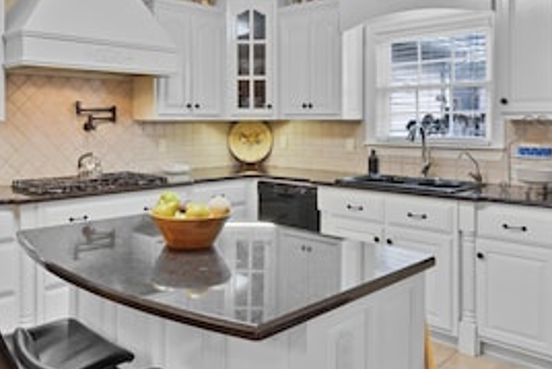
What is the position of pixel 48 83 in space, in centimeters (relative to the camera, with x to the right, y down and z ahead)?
(-161, -72, 373)

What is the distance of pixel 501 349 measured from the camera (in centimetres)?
331

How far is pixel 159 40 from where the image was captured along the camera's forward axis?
12.5 feet

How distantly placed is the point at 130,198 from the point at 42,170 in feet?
2.33

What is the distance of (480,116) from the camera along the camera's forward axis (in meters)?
3.84

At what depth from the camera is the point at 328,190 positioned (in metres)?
3.87

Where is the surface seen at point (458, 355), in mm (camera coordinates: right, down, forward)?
(1002, 937, 3375)

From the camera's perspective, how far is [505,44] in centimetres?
335

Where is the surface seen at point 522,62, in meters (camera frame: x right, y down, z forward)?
(1.40, -0.72, 3.29)

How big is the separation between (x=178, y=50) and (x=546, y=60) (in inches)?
98.2

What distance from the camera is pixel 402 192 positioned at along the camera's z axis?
3502 mm

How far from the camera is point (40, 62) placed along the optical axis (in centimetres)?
315

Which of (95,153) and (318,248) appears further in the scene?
(95,153)

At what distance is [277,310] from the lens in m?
1.29

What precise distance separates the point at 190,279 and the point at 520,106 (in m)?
2.53

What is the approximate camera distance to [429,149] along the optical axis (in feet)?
13.2

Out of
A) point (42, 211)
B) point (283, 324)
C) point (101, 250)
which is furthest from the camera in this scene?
point (42, 211)

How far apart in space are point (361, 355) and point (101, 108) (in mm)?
3131

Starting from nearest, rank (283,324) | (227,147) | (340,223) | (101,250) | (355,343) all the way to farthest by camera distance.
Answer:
(283,324)
(355,343)
(101,250)
(340,223)
(227,147)

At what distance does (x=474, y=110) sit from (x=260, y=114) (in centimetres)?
169

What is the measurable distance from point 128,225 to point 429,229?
75.0 inches

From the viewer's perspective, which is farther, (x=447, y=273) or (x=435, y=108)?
(x=435, y=108)

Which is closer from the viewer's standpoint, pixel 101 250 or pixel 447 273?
pixel 101 250
